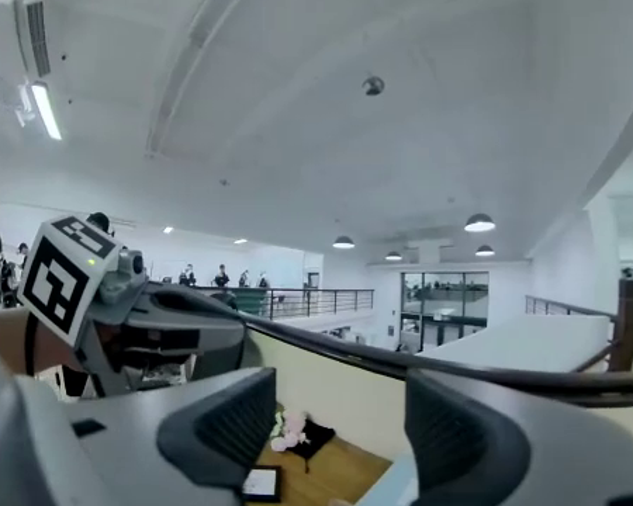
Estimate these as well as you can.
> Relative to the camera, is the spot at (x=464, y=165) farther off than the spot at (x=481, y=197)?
no
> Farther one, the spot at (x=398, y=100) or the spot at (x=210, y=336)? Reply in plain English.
The spot at (x=398, y=100), it's more distant.
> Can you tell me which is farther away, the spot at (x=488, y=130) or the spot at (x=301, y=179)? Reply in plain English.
That would be the spot at (x=301, y=179).
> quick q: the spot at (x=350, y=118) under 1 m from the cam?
no
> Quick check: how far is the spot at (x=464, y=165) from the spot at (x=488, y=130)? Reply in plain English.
0.92 m or so.
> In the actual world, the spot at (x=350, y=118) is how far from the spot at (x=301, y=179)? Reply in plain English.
Best guess: 1.96 m.
